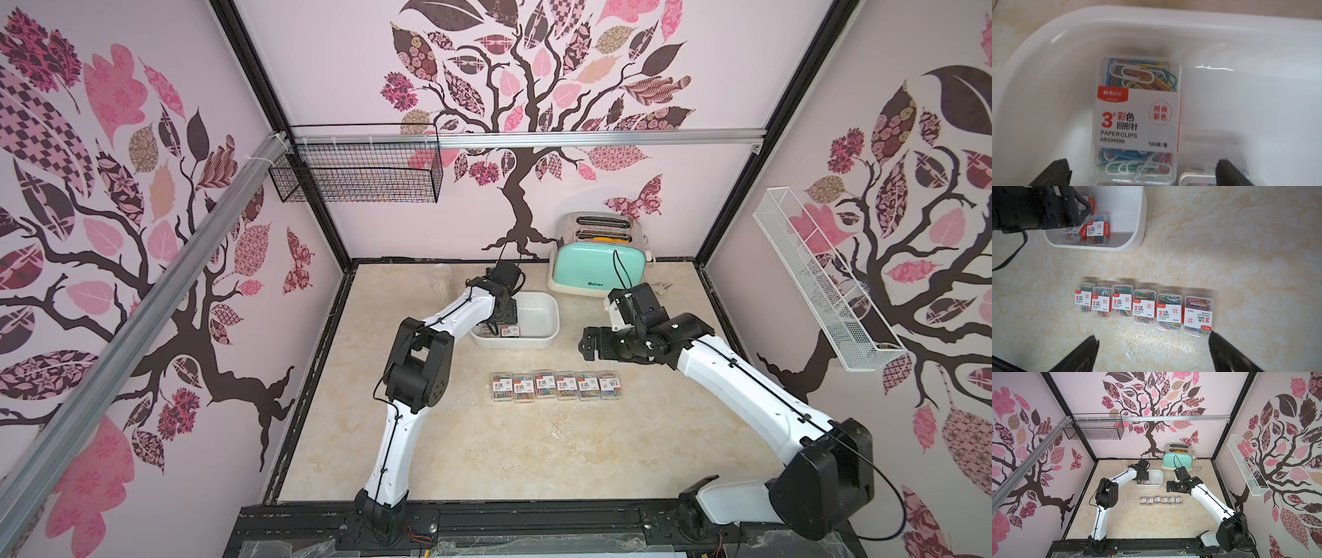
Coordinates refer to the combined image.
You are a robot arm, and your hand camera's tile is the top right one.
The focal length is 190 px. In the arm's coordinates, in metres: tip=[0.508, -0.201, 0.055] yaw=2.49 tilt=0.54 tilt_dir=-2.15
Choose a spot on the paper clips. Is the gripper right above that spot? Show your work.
Paper clips: at (1137, 119)
Spot straight below the gripper: (1138, 163)
Gap right in the picture ≈ 0.000 m
Gap up in the picture ≈ 0.024 m
Picture right, in the arm's axes = (cos(yaw), sin(yaw)) = (cos(2.49), sin(2.49)) = (-0.795, 0.606)
Picture up, in the arm's axes = (-sin(yaw), cos(yaw)) = (-0.606, -0.795)
Move = gap right * picture right + gap up * picture up = 0.000 * (-0.795, 0.606) + 0.024 * (-0.606, -0.795) = (-0.015, -0.019) m
Goal = tip + move = (0.508, -0.201) + (-0.015, -0.019) = (0.493, -0.220) m
Length of the move = sqrt((-0.015)^2 + (-0.019)^2) = 0.024 m
Lined up (within 0.02 m)? 0.024 >= 0.02, so no
